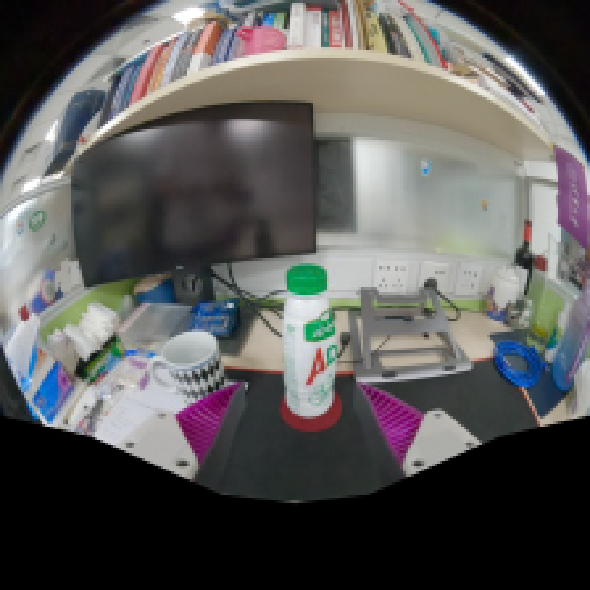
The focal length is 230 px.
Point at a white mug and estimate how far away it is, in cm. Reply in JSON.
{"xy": [177, 354], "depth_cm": 28.7}
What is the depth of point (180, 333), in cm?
42.0
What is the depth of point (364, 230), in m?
0.50
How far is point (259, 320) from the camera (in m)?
0.54
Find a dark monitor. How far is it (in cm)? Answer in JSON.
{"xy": [227, 183], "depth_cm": 37.9}
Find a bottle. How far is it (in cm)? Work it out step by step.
Pixel: (309, 327)
Opposite edges: (285, 342), (335, 342)
Size in the image = 335 - 285 = 50 px
Actual size ~ 5.3 cm
Distance from the camera = focal length * actual size / size in the image = 230 * 5.3 / 50 = 24.4 cm
